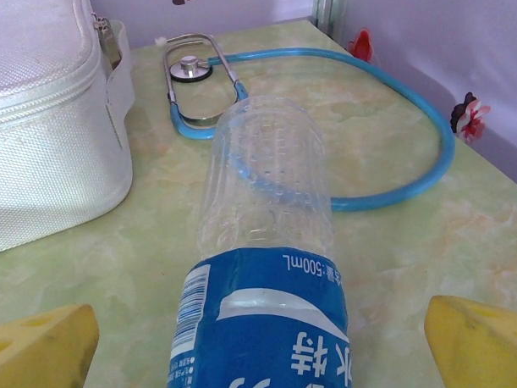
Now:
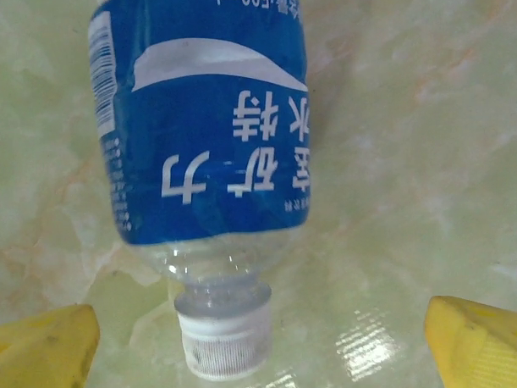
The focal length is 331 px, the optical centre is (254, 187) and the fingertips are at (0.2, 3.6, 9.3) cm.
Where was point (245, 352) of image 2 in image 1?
out of view
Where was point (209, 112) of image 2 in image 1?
[274, 345]
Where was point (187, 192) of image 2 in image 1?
out of view
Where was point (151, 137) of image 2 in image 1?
[224, 359]
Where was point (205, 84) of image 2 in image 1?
[273, 322]
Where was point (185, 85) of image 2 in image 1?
[258, 320]
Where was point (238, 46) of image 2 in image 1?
[299, 298]
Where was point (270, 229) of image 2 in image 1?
out of view
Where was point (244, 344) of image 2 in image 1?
out of view
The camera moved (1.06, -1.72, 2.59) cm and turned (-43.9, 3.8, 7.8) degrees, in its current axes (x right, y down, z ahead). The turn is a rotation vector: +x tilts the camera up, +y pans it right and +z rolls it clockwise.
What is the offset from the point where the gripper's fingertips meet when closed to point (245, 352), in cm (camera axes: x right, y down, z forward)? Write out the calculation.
Match in image 1: out of view, so can't triangulate
Depth by eye ~ 9.8 cm
Right of the camera = (x - centre x) * depth / focal length = (245 - 254) * 9.8 / 331 = -0.3 cm
Down from the camera = (y - centre y) * depth / focal length = (352 - 187) * 9.8 / 331 = 4.9 cm
From the fingertips = (right, down, depth) - fingertips = (-0.3, 4.9, 9.8) - (0.2, 3.6, 9.3) = (-0.5, 1.3, 0.5) cm
Between the fingers? maybe
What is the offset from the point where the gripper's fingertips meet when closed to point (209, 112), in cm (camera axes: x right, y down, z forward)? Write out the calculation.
Match in image 1: (274, 345)
Lens distortion: small
Without the rotation = (274, 345) rotated by (43.9, -3.8, -7.8) degrees = (253, 75)
Parallax in x = 253 - 209 = 44 px
Pixels from centre = 253 - 254 = -1 px
Depth = (focal length * move right - pixels from centre * move ahead) / parallax = (331 * 1.06 - (-1) * 2.59) / 44 = (350.86 - (-2.59)) / 44 = 353.45 / 44 = 8.0 cm
Right of the camera = (x - centre x) * depth / focal length = (209 - 254) * 8.0 / 331 = -1.1 cm
Down from the camera = (y - centre y) * depth / focal length = (112 - 187) * 8.0 / 331 = -1.8 cm
From the fingertips = (right, down, depth) - fingertips = (-1.1, -1.8, 8.0) - (0.2, 3.6, 9.3) = (-1.3, -5.4, -1.3) cm
Between the fingers? no
